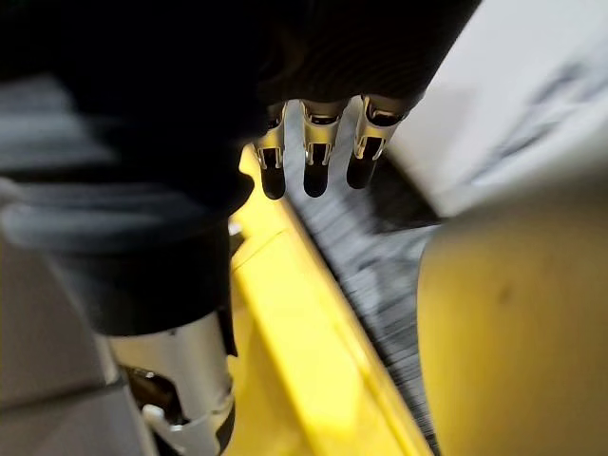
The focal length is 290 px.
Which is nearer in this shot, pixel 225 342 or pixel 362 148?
pixel 225 342

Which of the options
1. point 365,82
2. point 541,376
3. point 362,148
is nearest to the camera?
point 541,376

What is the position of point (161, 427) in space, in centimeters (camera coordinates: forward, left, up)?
(7.8, 3.7, -5.2)

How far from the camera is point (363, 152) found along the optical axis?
0.459 ft

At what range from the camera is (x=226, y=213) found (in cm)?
6.3

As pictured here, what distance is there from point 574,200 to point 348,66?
0.187ft

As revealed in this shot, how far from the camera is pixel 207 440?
86 mm

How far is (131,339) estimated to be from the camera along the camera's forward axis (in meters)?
0.07

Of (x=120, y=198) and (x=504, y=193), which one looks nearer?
(x=120, y=198)

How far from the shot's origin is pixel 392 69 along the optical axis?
0.07m

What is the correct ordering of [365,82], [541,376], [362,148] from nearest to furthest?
[541,376], [365,82], [362,148]

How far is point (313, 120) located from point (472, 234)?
84mm

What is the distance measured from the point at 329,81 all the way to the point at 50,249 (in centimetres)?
6.6

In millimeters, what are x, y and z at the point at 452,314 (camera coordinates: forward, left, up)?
(68, -37, -18)

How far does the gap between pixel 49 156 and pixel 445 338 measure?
3.32 inches

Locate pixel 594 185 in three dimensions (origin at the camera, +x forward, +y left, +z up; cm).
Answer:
(6.2, -6.5, 1.1)

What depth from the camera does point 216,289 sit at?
2.78 inches

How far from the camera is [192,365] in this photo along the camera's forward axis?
7.4 centimetres

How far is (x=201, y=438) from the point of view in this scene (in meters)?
0.09

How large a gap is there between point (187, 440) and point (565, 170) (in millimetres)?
127

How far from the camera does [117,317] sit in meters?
0.06

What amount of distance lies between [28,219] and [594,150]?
0.604ft
